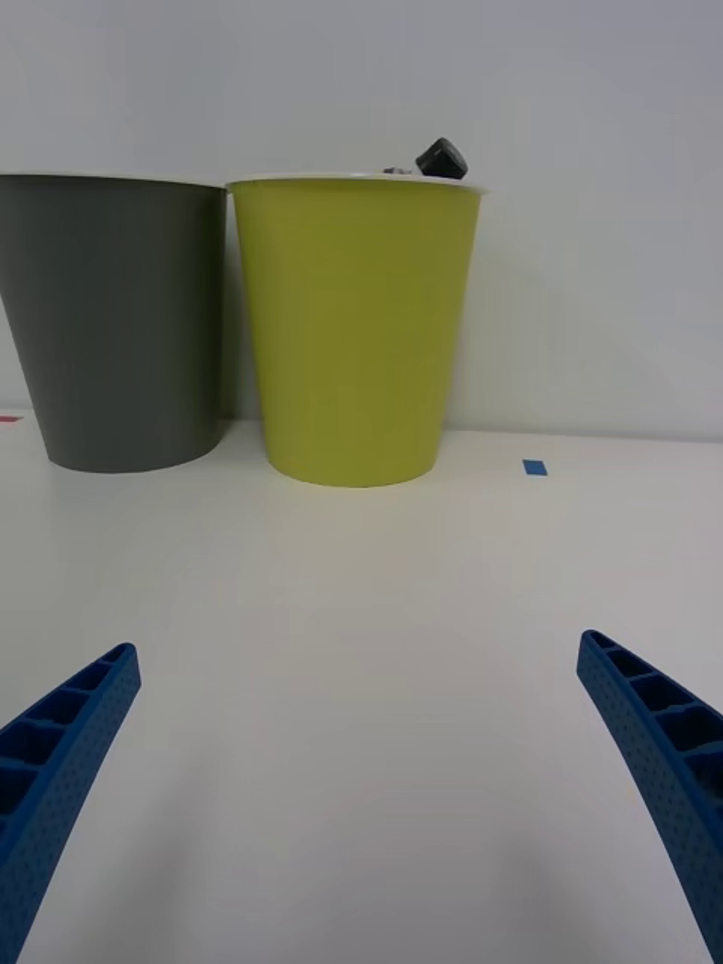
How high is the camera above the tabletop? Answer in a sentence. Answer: The camera is 195 mm above the tabletop.
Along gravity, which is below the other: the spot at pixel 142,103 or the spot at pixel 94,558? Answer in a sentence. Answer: Of the spot at pixel 142,103 and the spot at pixel 94,558, the spot at pixel 94,558 is lower.
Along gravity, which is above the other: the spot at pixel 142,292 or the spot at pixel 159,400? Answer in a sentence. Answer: The one that's higher is the spot at pixel 142,292.
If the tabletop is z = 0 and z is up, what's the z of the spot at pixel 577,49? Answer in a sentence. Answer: Relative to the tabletop, the height of the spot at pixel 577,49 is 341 mm.
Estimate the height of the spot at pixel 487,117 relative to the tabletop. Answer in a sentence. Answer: Measured up from the tabletop, the spot at pixel 487,117 is at 293 mm.
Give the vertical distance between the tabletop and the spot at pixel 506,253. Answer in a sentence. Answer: Measured up from the tabletop, the spot at pixel 506,253 is at 181 mm.
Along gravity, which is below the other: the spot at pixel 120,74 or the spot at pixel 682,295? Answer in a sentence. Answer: The one that's lower is the spot at pixel 682,295.
